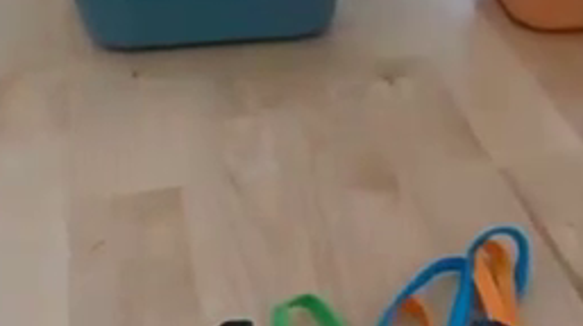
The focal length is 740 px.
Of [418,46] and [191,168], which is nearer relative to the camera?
[191,168]

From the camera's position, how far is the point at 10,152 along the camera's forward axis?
339mm

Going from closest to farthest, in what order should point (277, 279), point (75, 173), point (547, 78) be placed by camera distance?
point (277, 279) → point (75, 173) → point (547, 78)

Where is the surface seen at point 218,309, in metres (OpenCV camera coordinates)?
(-0.027, 0.054, 0.268)

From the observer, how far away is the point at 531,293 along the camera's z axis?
0.273 metres

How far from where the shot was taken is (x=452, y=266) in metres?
0.276

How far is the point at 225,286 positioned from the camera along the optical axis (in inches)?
10.86

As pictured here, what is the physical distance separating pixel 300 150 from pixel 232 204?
0.047 metres

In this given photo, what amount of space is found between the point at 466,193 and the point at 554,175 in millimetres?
43

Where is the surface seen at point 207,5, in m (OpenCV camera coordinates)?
(-0.043, -0.080, 0.388)

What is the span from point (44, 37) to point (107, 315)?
0.685ft

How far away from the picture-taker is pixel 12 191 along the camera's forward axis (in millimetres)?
318

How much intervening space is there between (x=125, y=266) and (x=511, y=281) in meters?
0.147

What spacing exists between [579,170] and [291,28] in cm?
16.8

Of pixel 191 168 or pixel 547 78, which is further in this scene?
pixel 547 78

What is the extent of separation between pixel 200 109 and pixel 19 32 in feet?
0.432

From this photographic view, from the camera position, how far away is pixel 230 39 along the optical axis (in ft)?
1.327

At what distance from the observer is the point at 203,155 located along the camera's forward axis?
0.337 metres

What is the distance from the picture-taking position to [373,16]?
1.423 ft

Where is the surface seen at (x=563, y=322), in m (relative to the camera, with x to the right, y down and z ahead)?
(0.099, 0.058, 0.261)

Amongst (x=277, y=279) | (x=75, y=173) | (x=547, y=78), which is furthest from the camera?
(x=547, y=78)

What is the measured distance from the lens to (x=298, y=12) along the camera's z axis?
399mm
